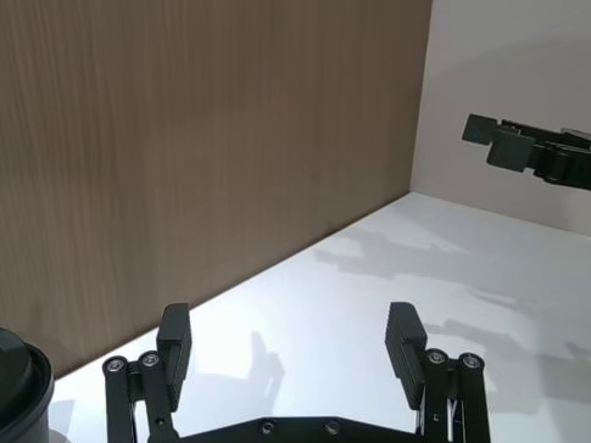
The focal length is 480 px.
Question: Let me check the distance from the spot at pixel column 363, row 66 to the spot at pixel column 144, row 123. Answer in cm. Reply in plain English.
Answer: Roughly 34.6 cm.

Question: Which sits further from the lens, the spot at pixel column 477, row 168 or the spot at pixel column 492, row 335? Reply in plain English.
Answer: The spot at pixel column 477, row 168 is more distant.

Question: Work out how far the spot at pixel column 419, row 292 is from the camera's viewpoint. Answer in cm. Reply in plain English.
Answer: The depth is 54.9 cm.

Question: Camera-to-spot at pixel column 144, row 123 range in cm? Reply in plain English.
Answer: I'd estimate 38.7 cm.

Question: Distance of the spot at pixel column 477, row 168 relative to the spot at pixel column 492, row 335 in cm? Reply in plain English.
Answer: Roughly 37.1 cm.

